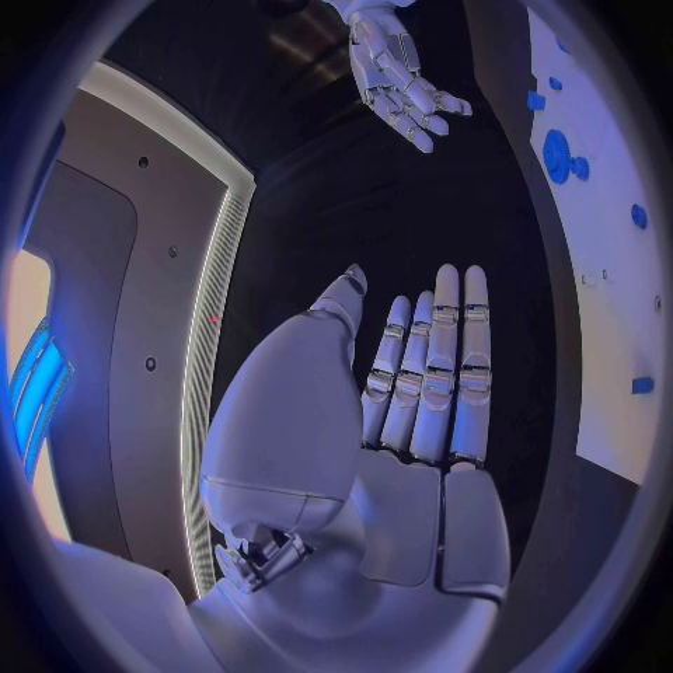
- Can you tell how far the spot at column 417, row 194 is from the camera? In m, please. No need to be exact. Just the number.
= 0.61
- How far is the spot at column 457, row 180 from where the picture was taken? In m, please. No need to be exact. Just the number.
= 0.53
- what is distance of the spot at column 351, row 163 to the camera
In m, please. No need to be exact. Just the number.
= 0.80
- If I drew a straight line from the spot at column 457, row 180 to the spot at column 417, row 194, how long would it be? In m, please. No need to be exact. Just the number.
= 0.16
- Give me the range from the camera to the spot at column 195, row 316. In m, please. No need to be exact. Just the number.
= 1.09
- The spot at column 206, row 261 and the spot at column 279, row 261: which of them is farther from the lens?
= spot at column 206, row 261
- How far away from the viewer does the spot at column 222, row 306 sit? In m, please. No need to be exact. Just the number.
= 1.19
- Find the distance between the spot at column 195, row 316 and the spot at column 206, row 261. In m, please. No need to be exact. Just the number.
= 0.32
